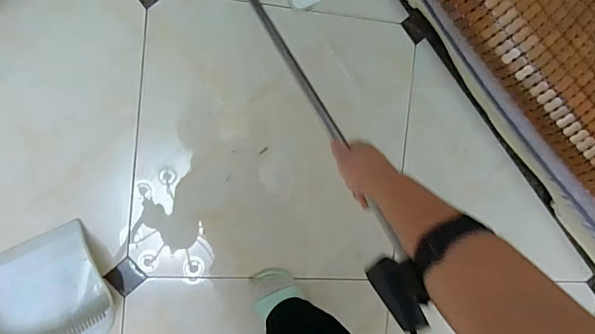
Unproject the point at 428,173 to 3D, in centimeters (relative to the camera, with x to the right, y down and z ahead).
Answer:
(31.4, 1.2, 104.8)

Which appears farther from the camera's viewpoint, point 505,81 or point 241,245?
point 241,245

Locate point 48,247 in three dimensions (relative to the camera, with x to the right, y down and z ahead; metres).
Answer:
(-0.492, 0.155, 0.832)

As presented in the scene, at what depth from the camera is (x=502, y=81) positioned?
0.704 m

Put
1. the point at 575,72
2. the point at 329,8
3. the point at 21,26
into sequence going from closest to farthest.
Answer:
1. the point at 575,72
2. the point at 21,26
3. the point at 329,8

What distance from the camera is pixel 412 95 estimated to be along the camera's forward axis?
99.0 cm

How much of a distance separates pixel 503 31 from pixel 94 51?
2.394 ft

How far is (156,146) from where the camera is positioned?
86.8 centimetres

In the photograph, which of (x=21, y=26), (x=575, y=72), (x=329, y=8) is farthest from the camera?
(x=329, y=8)

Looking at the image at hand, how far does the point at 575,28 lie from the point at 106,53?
81.6cm

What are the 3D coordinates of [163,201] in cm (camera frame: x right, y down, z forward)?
(-28.2, 7.0, 88.8)

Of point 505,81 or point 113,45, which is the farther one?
point 113,45

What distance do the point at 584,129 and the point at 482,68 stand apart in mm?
180

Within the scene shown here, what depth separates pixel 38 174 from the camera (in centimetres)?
82.2

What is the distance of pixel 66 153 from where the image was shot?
0.824 meters

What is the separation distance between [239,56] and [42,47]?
0.380 meters

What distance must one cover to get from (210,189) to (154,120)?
0.189 metres

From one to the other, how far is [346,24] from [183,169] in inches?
18.84

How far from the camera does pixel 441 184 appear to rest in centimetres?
105.4

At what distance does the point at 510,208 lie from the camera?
43.69 inches

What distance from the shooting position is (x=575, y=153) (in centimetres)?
71.2

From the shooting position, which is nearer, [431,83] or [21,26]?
[21,26]

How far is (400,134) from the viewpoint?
0.997m
